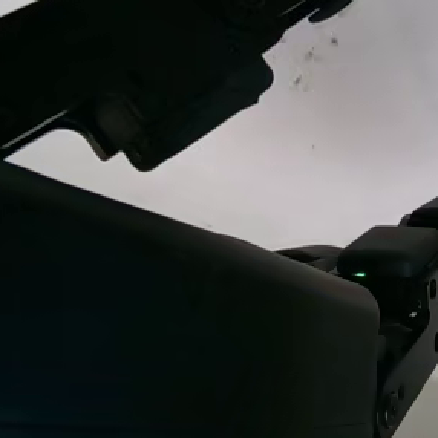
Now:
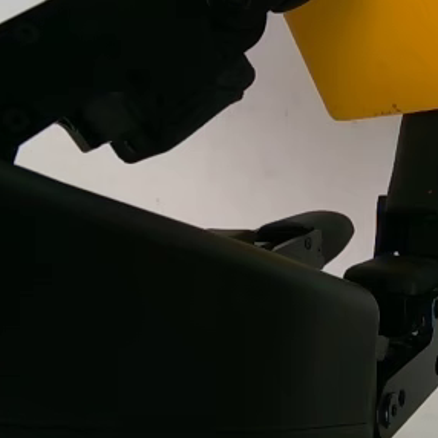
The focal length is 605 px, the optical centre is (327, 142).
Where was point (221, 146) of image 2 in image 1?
[385, 183]
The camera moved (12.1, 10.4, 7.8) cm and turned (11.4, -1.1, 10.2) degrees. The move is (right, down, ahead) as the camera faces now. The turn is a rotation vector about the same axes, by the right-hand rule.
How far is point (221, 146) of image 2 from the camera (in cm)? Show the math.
Match in image 1: (385, 183)
Lens distortion: small
Corrected for the turn = (385, 183) rotated by (-11.4, 1.1, -10.2) degrees = (416, 294)
Shift in x = 416 - 221 = 195 px
Pixels from centre = 416 - 327 = 89 px
Depth = (focal length × move right - pixels from centre × move ahead) / shift = (605 × 12.1 - 89 × 7.8) / 195 = (7320.5 - 694.2) / 195 = 6626.3 / 195 = 34.0 cm
